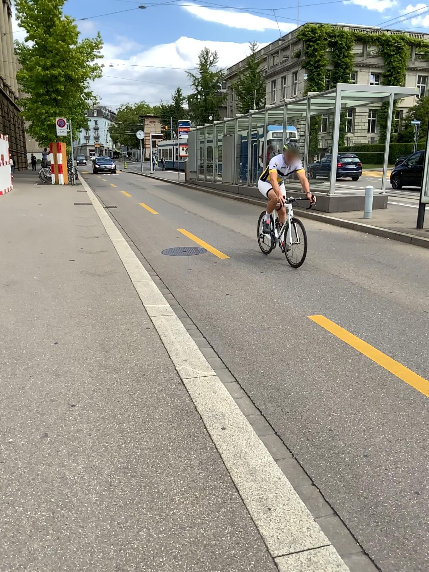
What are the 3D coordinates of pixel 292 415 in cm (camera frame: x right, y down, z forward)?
(46, 79, 285)

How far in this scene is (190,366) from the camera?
3.29 m

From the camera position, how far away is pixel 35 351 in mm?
3457

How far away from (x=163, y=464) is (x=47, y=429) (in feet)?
2.26

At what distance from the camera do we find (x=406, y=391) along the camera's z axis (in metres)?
3.07

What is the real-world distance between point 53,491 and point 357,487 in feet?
4.51

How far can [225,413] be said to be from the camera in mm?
2713

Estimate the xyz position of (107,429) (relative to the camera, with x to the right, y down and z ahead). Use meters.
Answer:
(-0.57, 0.76, 2.49)

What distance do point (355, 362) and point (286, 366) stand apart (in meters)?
0.52

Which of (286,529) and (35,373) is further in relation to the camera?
(35,373)

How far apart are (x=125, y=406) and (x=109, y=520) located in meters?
0.89

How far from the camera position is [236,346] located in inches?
154

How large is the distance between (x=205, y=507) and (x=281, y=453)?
667 millimetres

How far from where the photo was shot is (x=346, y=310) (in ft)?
15.4

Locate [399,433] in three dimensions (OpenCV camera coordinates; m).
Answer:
(1.02, 0.82, 2.62)

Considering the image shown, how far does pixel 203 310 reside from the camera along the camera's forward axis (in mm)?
4738

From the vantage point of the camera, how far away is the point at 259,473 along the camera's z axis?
7.17 feet

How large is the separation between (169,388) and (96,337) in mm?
1044

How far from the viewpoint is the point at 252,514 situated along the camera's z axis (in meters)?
1.93
